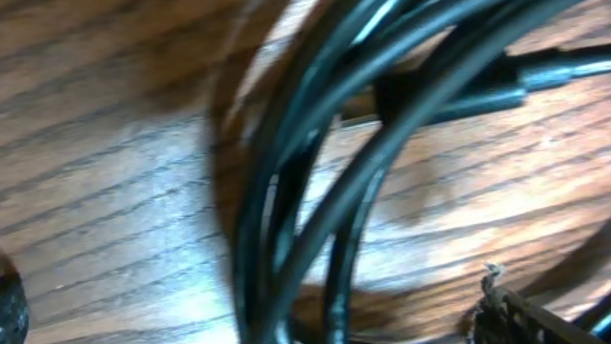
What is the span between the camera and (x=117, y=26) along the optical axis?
0.070 metres

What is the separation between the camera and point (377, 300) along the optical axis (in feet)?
0.406

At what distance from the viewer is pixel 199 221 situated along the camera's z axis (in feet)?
0.312

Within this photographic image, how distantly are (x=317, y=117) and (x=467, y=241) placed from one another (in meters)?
0.064

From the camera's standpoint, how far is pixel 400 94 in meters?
0.079

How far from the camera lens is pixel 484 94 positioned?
2.98 inches

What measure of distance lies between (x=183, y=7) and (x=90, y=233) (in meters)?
0.049

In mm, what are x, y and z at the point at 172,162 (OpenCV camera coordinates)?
(-25, -2, 86)

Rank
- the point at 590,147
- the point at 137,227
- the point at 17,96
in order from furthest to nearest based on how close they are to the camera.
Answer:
the point at 590,147
the point at 137,227
the point at 17,96

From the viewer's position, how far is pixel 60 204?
8.5 centimetres

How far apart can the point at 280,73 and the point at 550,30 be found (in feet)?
0.174

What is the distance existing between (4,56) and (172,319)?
2.70 inches

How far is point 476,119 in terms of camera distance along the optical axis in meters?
0.099

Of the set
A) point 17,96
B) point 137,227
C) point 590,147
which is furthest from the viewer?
point 590,147

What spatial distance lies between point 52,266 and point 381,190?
0.233 feet

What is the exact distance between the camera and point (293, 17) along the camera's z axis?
0.077 m

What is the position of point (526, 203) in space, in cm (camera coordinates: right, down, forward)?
(5.3, 0.7, 11.8)

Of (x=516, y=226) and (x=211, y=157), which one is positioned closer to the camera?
(x=211, y=157)

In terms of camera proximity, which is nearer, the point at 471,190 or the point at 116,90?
the point at 116,90

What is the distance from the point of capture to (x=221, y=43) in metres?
0.076

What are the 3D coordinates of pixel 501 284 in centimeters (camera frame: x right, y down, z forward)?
(5.3, 3.0, 13.3)

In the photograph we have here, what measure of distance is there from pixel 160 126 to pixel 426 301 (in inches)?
3.39
